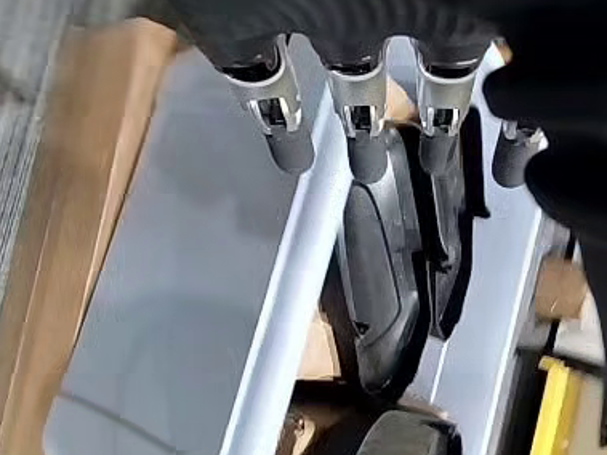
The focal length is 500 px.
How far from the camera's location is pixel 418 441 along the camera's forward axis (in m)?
0.459

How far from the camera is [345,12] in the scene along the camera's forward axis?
0.086m

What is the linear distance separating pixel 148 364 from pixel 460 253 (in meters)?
0.346

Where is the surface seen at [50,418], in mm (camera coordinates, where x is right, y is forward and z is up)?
(-222, 483, -173)

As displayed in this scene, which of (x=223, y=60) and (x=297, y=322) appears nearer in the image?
(x=223, y=60)

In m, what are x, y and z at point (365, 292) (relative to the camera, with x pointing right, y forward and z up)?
(0.055, 0.436, -0.057)

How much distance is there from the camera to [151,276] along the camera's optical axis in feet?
1.422

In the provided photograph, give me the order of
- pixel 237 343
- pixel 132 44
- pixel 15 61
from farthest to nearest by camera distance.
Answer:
pixel 15 61, pixel 132 44, pixel 237 343

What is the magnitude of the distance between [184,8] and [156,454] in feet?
1.114

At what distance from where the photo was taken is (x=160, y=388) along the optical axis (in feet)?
1.257

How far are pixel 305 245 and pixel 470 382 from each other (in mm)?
360

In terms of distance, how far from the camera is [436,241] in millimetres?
454

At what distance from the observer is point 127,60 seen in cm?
50.6

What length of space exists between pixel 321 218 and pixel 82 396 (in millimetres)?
287

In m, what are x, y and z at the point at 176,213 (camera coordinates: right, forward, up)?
(-0.099, 0.433, 0.009)

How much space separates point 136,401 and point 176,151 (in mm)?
205

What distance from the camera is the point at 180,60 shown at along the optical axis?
19.76 inches

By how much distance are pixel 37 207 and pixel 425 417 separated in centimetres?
44.3

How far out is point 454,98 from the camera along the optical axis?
143mm

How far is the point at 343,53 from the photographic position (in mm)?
124

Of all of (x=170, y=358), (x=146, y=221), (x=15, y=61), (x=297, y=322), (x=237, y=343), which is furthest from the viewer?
(x=15, y=61)

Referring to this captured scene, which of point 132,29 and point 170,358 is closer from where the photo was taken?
point 170,358

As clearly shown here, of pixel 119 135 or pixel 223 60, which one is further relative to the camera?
pixel 119 135
